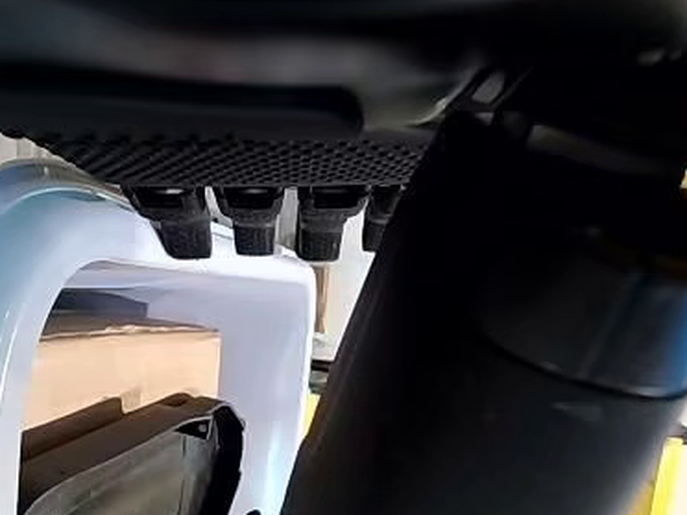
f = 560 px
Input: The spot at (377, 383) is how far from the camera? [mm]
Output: 61 mm
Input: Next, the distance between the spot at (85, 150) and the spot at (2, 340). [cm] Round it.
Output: 6 cm
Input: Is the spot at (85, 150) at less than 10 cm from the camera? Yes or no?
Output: Yes
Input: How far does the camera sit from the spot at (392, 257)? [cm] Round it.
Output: 6 cm
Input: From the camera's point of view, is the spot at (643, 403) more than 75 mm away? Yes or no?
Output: No
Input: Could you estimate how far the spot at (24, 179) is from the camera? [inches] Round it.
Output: 5 in
